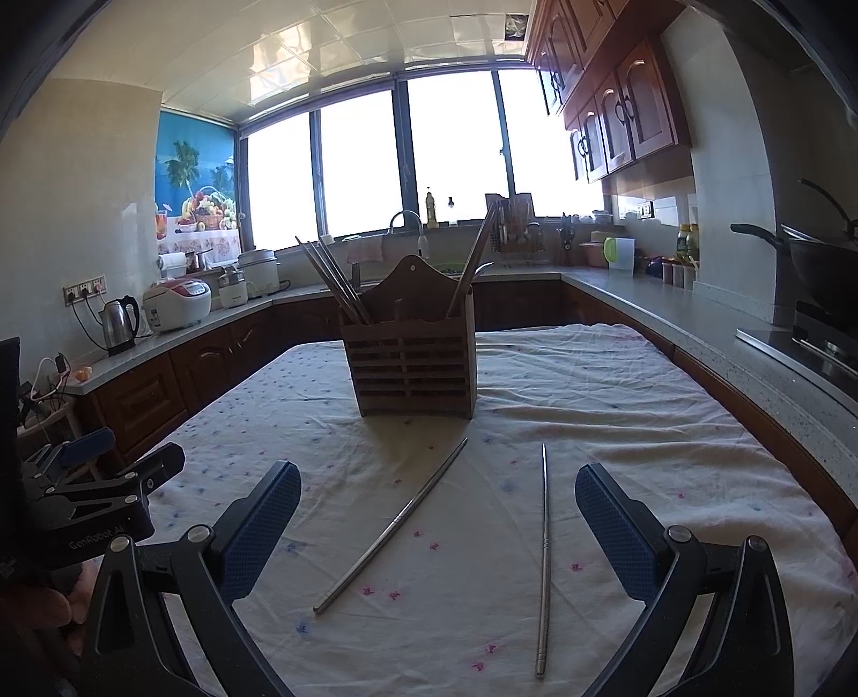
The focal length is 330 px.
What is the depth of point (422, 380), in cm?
37.4
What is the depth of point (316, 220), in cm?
208.8
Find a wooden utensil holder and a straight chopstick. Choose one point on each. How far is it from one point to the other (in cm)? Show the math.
Wooden utensil holder: pixel (409, 366), depth ≈ 37.0 cm
Straight chopstick: pixel (412, 504), depth ≈ 24.9 cm
Difference in the image plane ≈ 11.2 cm
Depth difference = 37.0 − 24.9 = 12.1 cm
Distance = √(difference in the image plane² + depth difference²) = √(11.2² + 12.1²) = 16.5 cm
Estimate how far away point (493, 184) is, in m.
1.86
